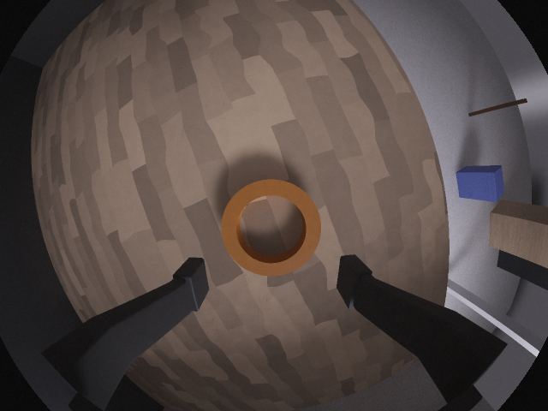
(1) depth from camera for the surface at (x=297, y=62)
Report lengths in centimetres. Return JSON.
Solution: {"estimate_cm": 20.0}
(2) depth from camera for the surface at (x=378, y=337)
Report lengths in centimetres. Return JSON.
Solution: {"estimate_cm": 25.5}
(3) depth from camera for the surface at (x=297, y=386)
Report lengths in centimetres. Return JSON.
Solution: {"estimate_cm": 27.0}
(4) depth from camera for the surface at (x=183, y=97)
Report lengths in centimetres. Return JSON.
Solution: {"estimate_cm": 20.3}
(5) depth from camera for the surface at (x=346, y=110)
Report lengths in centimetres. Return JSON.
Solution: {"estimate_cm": 20.9}
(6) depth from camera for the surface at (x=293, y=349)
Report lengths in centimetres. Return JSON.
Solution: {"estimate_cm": 25.2}
